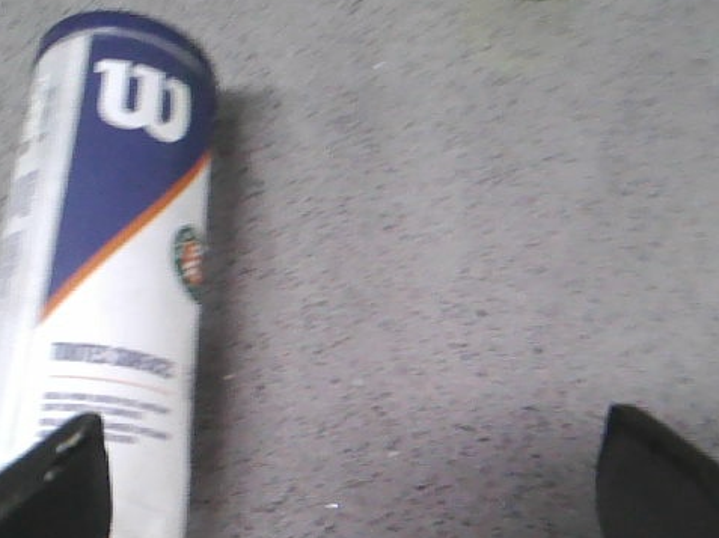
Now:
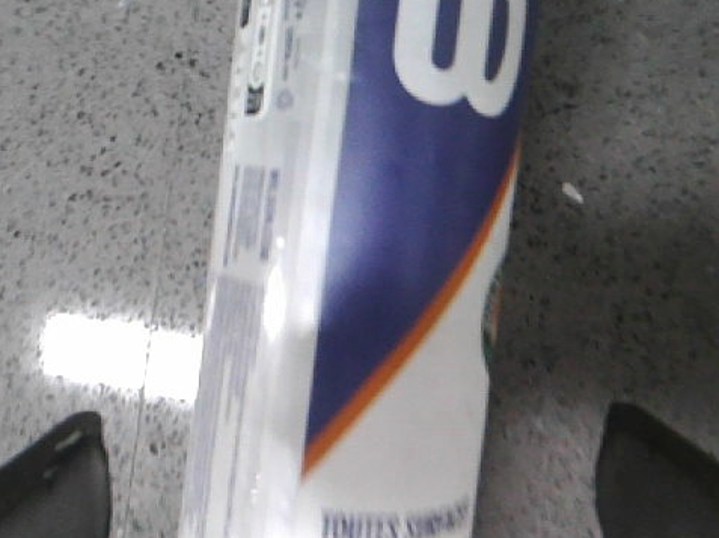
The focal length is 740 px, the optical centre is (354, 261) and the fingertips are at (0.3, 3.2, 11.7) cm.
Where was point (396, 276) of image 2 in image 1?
[104, 211]
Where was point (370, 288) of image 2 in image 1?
[86, 218]
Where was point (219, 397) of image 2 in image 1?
out of view
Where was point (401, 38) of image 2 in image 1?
[103, 99]
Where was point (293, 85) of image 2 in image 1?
[46, 129]
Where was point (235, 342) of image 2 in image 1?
[6, 268]
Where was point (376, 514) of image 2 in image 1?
[91, 343]
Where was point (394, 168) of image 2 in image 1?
[100, 158]
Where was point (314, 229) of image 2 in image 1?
[52, 190]
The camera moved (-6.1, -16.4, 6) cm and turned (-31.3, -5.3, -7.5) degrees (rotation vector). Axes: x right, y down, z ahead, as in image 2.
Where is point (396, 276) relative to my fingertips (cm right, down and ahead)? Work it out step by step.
Same point in image 1: (104, 211)
Lens distortion: small
With the camera's turn undone = (104, 211) rotated by (31.3, 5.3, 7.5) degrees = (172, -289)
Disparity in y = -289 − 276 = -565 px
Pixels from centre = -289 − 261 = -550 px
Depth = (focal length × move down − pixels from centre × move ahead) / disparity = (740 × (-16.4) − (-550) × 6) / (-565) = (-12136 − (-3300)) / (-565) = -8836 / (-565) = 15.6 cm
Right of the camera = (x − centre x) × depth / focal length = (396 − 354) × 15.6 / 740 = 0.9 cm
Down from the camera = (y − centre y) × depth / focal length = (276 − 261) × 15.6 / 740 = 0.3 cm
Offset = (right, down, depth) − fingertips = (0.9, 0.3, 15.6) − (0.3, 3.2, 11.7) = (0.6, -2.9, 3.9) cm
If I closed now, would that point be between the fingertips? no
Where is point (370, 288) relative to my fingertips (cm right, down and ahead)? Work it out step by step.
Same point in image 1: (86, 218)
Lens distortion: small
With the camera's turn undone = (86, 218) rotated by (31.3, 5.3, 7.5) degrees = (152, -281)
Disparity in y = -281 − 288 = -569 px
Pixels from centre = -281 − 261 = -542 px
Depth = (focal length × move down − pixels from centre × move ahead) / disparity = (740 × (-16.4) − (-542) × 6) / (-569) = (-12136 − (-3252)) / (-569) = -8884 / (-569) = 15.6 cm
Right of the camera = (x − centre x) × depth / focal length = (370 − 354) × 15.6 / 740 = 0.3 cm
Down from the camera = (y − centre y) × depth / focal length = (288 − 261) × 15.6 / 740 = 0.6 cm
Offset = (right, down, depth) − fingertips = (0.3, 0.6, 15.6) − (0.3, 3.2, 11.7) = (0.0, -2.6, 3.9) cm
If I closed now, would that point be between the fingertips? no
